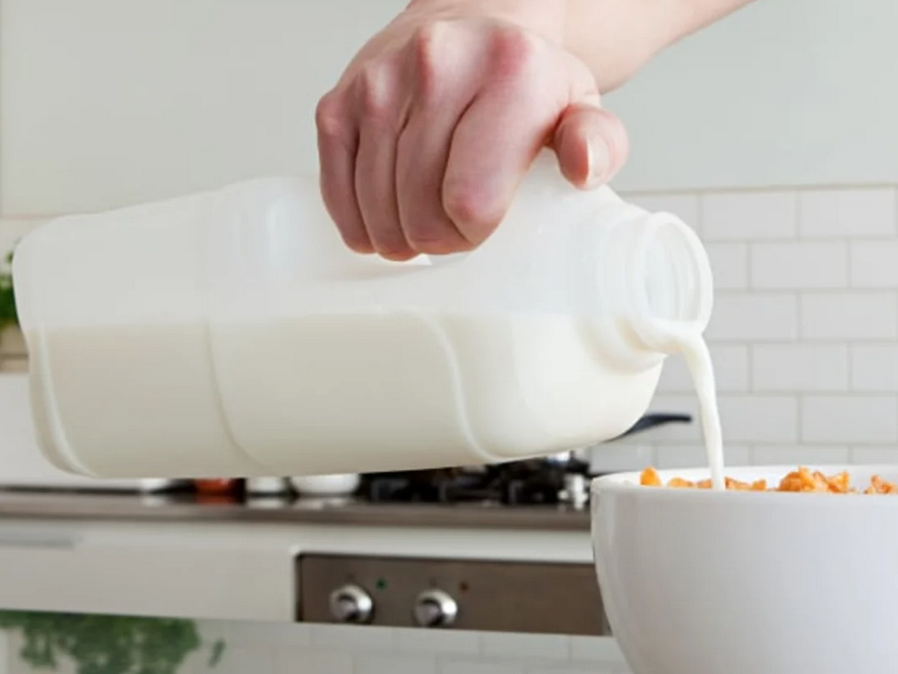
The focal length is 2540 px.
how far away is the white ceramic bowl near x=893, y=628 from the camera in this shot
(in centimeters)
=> Looks like 67.7 cm.
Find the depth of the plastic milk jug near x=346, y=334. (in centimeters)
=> Looks like 90.2 cm.
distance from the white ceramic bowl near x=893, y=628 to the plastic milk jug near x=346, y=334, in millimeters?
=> It comes to 297 mm.
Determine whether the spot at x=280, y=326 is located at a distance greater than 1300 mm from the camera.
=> no
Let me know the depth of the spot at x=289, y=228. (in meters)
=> Roughly 0.904 m.
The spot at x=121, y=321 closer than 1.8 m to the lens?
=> yes
